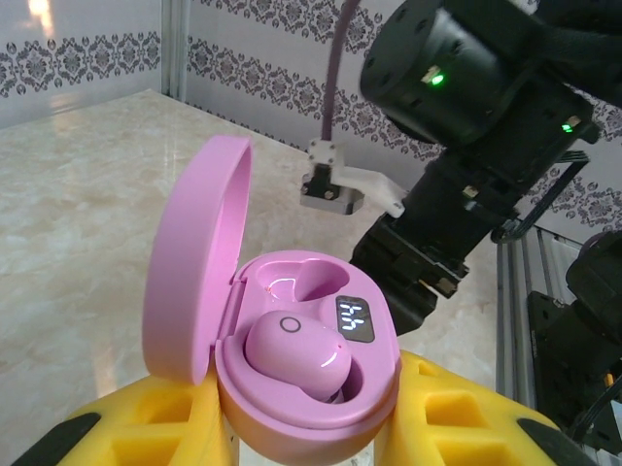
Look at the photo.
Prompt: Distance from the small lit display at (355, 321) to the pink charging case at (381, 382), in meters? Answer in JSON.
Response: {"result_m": 0.017}

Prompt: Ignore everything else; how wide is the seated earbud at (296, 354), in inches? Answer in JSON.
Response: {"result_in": 0.5}

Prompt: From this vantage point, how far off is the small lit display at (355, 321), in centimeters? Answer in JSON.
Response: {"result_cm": 8.9}

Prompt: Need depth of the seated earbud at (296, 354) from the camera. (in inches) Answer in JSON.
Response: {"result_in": 2.8}

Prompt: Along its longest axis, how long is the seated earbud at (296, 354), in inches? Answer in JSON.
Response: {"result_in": 0.8}

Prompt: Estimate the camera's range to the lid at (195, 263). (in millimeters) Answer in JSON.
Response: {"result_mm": 58}

